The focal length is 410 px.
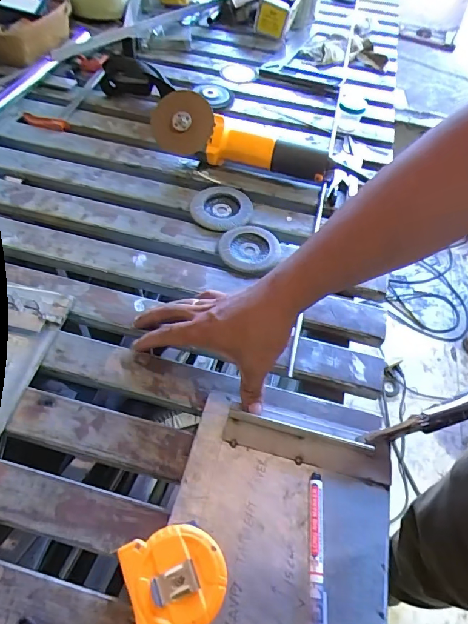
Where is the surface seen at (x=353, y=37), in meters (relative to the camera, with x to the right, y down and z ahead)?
(0.284, -0.653, 0.978)

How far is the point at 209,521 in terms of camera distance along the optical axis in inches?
14.97

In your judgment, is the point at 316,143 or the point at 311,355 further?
the point at 316,143

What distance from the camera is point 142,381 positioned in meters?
0.459

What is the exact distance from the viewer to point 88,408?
435 millimetres

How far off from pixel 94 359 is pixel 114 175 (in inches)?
13.22

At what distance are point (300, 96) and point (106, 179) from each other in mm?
452

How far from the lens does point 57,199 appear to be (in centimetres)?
61.6

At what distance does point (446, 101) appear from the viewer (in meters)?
1.988

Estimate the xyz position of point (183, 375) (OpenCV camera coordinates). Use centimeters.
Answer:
(-5.7, 7.2, 46.5)

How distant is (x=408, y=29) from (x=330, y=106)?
2024 mm

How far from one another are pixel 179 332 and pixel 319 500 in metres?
0.213

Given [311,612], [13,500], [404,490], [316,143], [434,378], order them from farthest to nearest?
[434,378] → [404,490] → [316,143] → [13,500] → [311,612]

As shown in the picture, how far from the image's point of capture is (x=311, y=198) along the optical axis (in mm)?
661

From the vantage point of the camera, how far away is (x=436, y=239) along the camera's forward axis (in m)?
0.370

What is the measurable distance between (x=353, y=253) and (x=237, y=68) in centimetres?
70.5

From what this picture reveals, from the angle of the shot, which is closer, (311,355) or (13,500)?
(13,500)

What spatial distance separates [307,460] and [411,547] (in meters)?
0.458

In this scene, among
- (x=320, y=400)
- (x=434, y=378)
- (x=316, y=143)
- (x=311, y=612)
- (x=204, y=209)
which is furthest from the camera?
(x=434, y=378)

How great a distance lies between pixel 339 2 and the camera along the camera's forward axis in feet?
3.716

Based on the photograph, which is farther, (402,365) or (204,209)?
(402,365)

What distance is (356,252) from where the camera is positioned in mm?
380

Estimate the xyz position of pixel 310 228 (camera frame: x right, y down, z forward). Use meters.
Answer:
(0.117, -0.127, 0.627)
